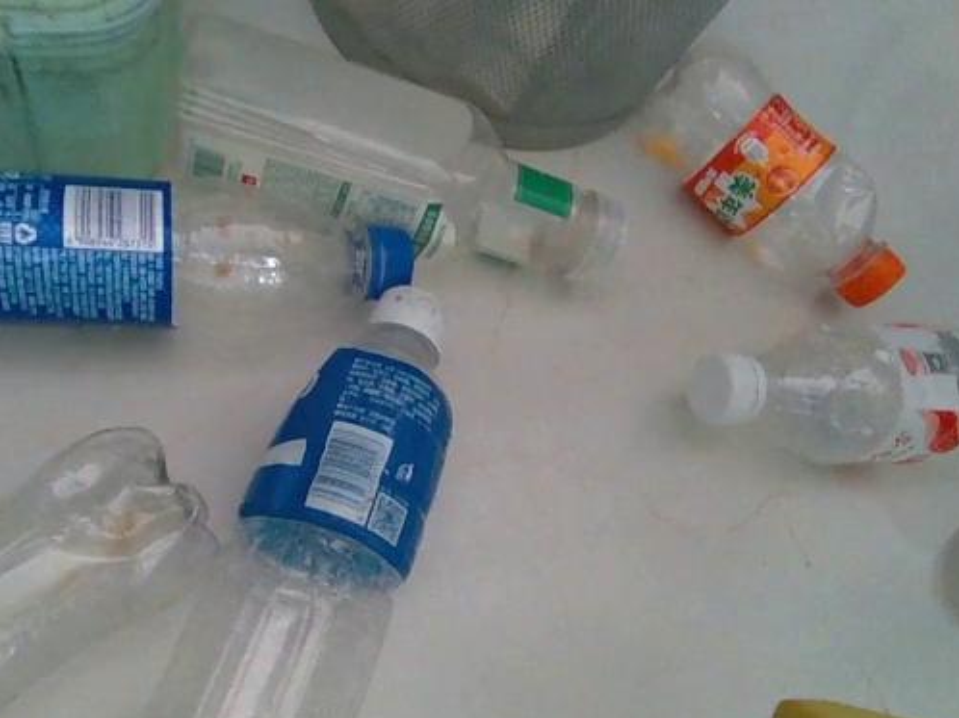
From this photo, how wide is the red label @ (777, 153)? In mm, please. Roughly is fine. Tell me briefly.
39 mm

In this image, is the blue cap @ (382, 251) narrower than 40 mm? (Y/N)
Y

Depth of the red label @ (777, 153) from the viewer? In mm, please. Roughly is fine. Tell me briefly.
I'd say 367 mm.

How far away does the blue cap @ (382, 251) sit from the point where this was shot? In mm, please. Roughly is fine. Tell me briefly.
301 mm from the camera.

